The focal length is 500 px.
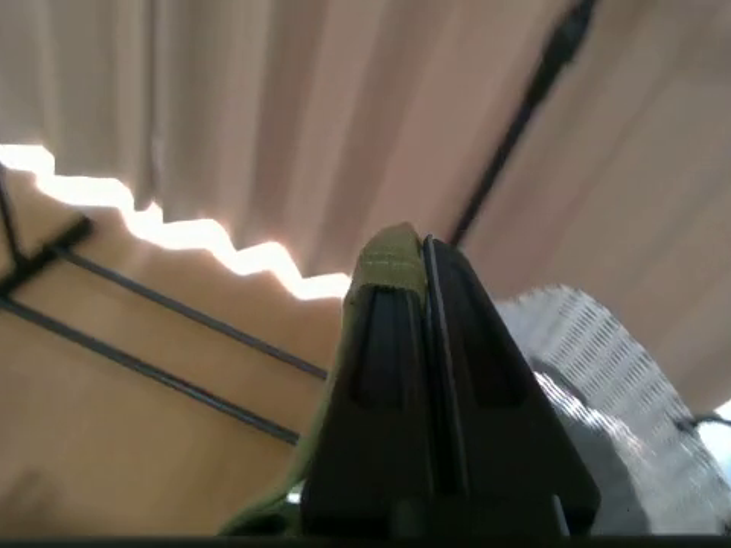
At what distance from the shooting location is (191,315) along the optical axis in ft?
3.207

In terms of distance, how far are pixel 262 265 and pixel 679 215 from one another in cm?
84.3

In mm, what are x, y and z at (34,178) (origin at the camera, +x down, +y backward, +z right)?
(-207, -1090, -719)

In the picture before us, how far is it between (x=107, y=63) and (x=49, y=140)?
0.839ft

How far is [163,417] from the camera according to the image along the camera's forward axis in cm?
83.8

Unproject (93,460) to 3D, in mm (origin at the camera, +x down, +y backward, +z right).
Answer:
(288, -770, -418)

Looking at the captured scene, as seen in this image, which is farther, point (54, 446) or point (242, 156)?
point (242, 156)

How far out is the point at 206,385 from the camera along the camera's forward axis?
2.939 feet

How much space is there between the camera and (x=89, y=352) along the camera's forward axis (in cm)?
87.7

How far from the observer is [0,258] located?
0.951 metres

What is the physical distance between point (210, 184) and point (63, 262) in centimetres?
32.4

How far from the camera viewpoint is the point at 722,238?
901 mm

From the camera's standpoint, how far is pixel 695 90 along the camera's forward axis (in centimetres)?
74.9

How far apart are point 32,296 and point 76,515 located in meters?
0.415

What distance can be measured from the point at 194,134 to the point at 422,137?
17.73 inches

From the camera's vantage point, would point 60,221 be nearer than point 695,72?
No

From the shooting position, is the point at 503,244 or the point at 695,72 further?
the point at 503,244

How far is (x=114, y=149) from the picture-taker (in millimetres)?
1049

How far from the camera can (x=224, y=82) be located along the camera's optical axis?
906 millimetres

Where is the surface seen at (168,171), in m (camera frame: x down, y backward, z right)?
(-0.215, -1.047, -0.411)

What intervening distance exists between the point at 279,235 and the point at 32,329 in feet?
1.635
